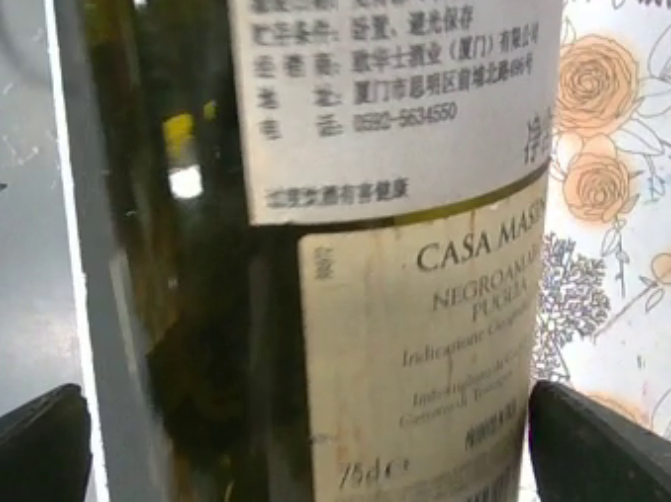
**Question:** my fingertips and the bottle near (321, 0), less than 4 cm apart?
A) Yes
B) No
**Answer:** B

